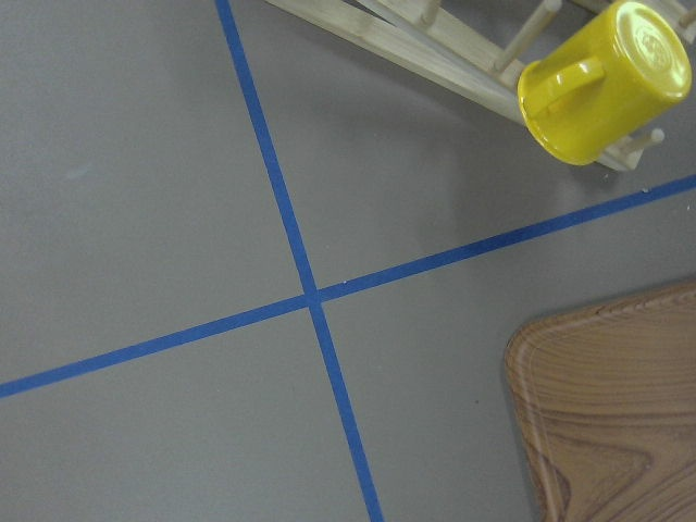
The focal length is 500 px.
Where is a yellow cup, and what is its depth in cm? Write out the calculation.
Position in the image: (622, 70)
Opposite edges: (571, 37), (634, 128)
Span in pixels = √((634 - 571)² + (128 - 37)²) = 111 px
Real span ≈ 6.4 cm
Depth = focal length · real span / span in pixels = 500 · 6.4 / 111 = 28.8 cm
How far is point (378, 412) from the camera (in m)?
0.380
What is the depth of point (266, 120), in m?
0.379
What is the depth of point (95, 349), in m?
0.378
